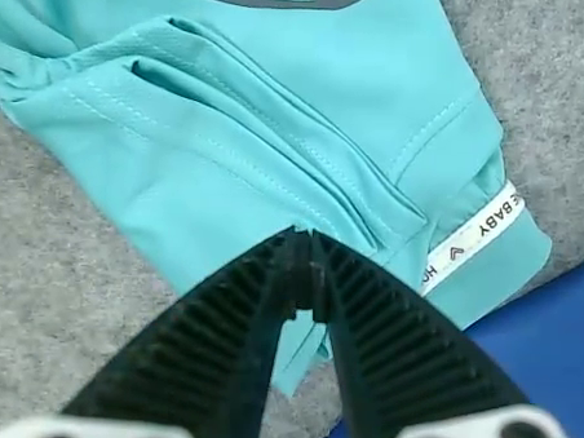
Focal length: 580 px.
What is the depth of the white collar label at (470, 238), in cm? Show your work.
True size ≈ 4.2 cm
Edges: (422, 281), (518, 196)
Apparent size = √((518 − 422)² + (281 − 196)²) = 128 px
Distance from the camera = focal length × true size ÷ apparent size = 580 × 4.2 ÷ 128 = 19.0 cm
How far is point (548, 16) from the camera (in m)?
0.195
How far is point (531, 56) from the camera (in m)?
0.200
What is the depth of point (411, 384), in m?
0.089
